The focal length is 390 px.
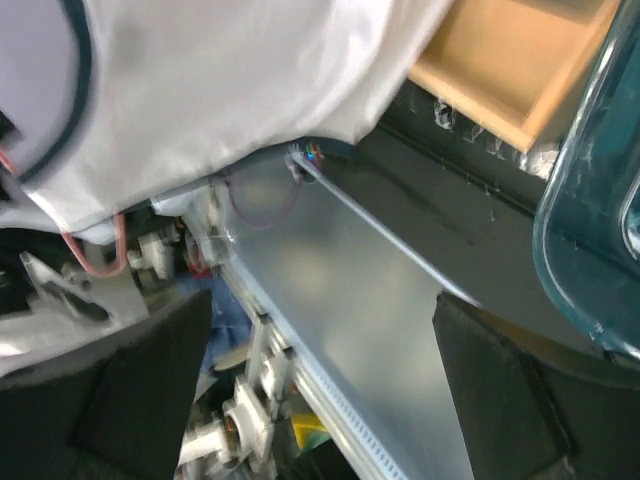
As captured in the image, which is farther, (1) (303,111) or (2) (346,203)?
(2) (346,203)

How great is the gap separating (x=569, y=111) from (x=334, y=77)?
0.208 meters

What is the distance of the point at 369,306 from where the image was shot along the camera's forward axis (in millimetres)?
608

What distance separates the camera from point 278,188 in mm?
752

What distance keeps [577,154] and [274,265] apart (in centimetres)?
63.1

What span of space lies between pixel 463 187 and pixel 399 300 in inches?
7.45

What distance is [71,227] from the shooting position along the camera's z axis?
0.348 meters

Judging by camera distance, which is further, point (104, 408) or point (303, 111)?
point (303, 111)

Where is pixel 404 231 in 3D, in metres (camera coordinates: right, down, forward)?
(0.106, -0.017, 0.518)

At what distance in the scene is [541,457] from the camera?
75 mm

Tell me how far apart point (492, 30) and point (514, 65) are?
0.043 meters

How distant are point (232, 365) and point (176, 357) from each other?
135.4 cm

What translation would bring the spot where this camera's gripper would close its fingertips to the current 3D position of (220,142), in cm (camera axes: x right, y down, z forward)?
(-9.5, -11.5, 21.8)

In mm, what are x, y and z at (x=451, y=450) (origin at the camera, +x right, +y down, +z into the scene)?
(173, 280, 527)

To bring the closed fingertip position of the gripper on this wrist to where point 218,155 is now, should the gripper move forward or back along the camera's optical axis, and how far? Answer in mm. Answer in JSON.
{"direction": "forward", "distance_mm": 221}

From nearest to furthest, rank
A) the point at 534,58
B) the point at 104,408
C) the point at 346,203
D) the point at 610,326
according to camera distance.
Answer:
the point at 104,408
the point at 610,326
the point at 534,58
the point at 346,203

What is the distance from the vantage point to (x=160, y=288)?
152.0 cm

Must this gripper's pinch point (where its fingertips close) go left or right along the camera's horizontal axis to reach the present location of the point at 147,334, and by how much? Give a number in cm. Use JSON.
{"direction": "left", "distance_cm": 4.2}

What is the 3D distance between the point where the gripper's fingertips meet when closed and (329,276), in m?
0.530

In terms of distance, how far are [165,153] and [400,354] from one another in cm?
41.5

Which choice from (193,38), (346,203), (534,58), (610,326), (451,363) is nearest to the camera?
(451,363)

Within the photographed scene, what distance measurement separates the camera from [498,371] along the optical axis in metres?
0.093

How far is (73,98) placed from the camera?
1.003ft

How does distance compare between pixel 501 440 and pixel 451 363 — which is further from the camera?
pixel 451 363

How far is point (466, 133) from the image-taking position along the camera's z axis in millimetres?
423

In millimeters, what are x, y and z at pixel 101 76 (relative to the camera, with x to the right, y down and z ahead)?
(-172, -130, 300)

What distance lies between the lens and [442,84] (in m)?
0.377
